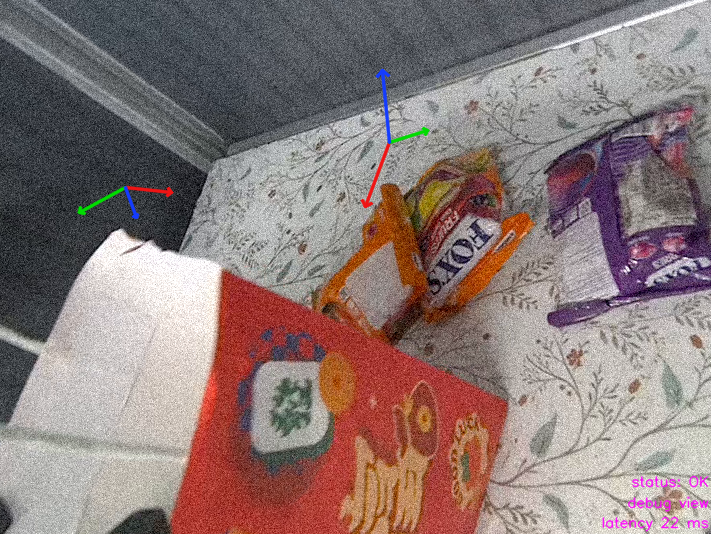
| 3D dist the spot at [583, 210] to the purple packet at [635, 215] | 5 cm. |
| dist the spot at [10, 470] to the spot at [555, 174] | 41 cm. |
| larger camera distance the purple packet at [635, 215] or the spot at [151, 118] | The spot at [151, 118]. |
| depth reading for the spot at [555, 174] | 45 cm. |
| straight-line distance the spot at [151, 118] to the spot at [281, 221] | 31 cm. |
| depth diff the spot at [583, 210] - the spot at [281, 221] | -33 cm. |
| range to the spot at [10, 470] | 31 cm. |
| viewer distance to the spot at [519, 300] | 45 cm. |
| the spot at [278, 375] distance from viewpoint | 24 cm. |
